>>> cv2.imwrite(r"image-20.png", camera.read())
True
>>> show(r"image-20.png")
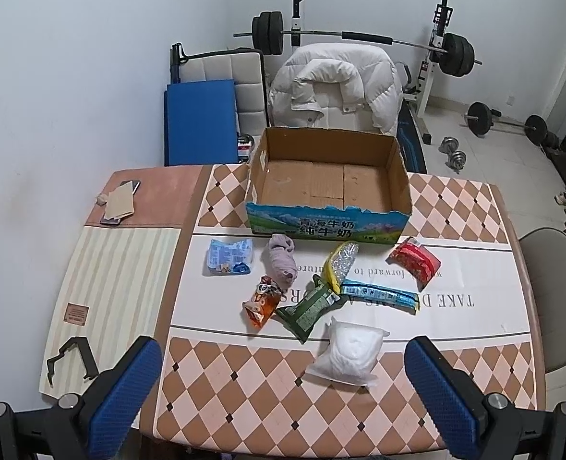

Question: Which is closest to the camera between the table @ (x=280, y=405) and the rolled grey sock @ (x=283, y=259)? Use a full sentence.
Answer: Checking the table @ (x=280, y=405) against the rolled grey sock @ (x=283, y=259), the one with less depth is the table.

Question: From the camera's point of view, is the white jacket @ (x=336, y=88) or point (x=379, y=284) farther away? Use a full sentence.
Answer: For point (x=379, y=284) versus the white jacket @ (x=336, y=88), the deeper object is the white jacket @ (x=336, y=88).

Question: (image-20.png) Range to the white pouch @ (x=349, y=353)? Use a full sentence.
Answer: The distance from the camera to the white pouch @ (x=349, y=353) is 47 centimeters.

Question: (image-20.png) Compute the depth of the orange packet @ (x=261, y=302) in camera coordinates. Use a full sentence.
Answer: Along the camera's viewing axis, the orange packet @ (x=261, y=302) is 55 centimeters out.

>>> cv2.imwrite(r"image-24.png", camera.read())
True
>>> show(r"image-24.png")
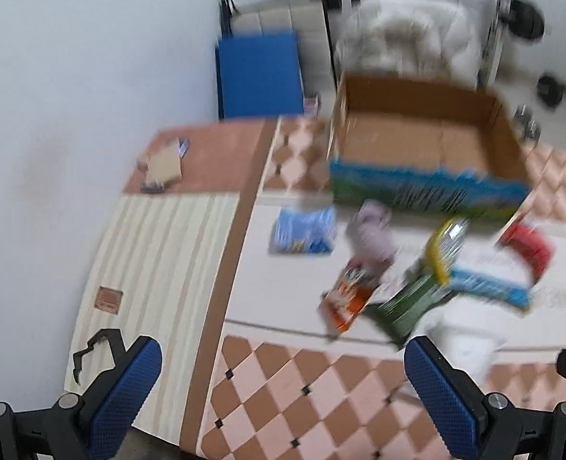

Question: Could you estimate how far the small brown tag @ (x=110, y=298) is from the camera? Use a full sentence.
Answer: From the viewpoint of this photo, the small brown tag @ (x=110, y=298) is 54 centimeters away.

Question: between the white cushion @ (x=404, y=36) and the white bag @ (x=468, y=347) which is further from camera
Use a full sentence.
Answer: Measured from the camera, the farther of the white cushion @ (x=404, y=36) and the white bag @ (x=468, y=347) is the white cushion.

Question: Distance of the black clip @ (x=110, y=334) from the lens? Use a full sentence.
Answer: In this image, the depth of the black clip @ (x=110, y=334) is roughly 49 centimeters.

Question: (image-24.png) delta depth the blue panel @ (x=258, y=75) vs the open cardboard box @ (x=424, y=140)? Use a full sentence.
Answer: The blue panel @ (x=258, y=75) is more remote from the camera than the open cardboard box @ (x=424, y=140) by 44 centimeters.

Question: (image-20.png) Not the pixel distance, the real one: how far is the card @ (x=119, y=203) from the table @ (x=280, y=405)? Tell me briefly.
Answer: Straight-line distance, the card @ (x=119, y=203) to the table @ (x=280, y=405): 68 centimeters.

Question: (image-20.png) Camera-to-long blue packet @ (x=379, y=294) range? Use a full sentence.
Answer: The long blue packet @ (x=379, y=294) is at a depth of 57 centimeters.

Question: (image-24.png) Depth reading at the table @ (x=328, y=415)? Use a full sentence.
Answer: Seen from the camera, the table @ (x=328, y=415) lies at a depth of 37 centimeters.

